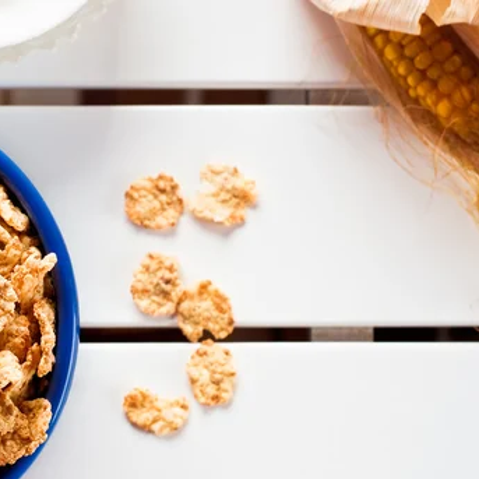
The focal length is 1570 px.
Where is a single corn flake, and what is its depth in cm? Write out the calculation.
Pixel: (46, 335)
Opposite edges: (45, 299), (46, 373)
Apparent size = √((46 − 45)² + (373 − 299)²) = 74 px
Physical size ≈ 2.5 cm
Depth = focal length × physical size / apparent size = 1570 × 2.5 / 74 = 53.0 cm
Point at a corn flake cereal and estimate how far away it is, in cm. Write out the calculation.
Pixel: (224, 196)
Opposite edges: (194, 215), (247, 179)
Apparent size = √((247 − 194)² + (215 − 179)²) = 64 px
Physical size ≈ 2.4 cm
Depth = focal length × physical size / apparent size = 1570 × 2.4 / 64 = 58.9 cm
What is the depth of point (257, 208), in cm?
58.9
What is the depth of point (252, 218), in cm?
58.9
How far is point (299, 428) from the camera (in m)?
0.591
